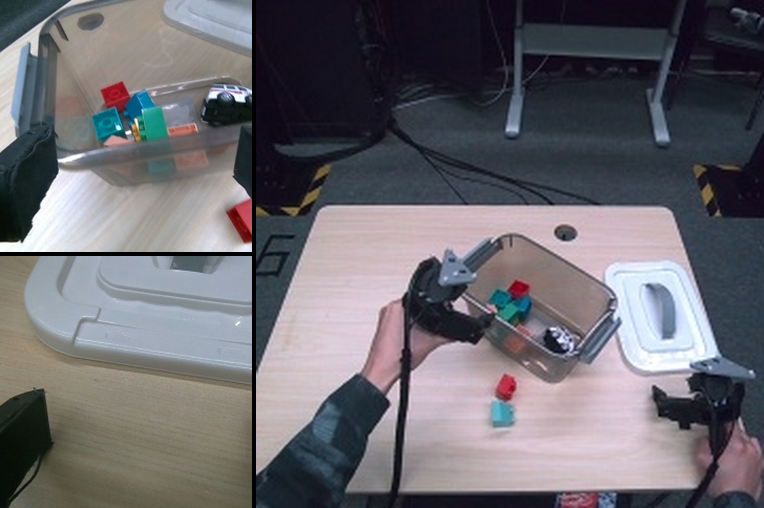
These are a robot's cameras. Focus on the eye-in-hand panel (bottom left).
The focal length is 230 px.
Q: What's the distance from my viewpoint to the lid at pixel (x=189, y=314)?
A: 0.118m
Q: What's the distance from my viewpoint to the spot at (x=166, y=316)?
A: 0.118m
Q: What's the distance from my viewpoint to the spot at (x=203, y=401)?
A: 0.102m
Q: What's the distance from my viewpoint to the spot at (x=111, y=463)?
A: 0.092m
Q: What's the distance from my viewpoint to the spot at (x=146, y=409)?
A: 0.101m
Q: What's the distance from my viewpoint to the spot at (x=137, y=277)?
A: 0.124m
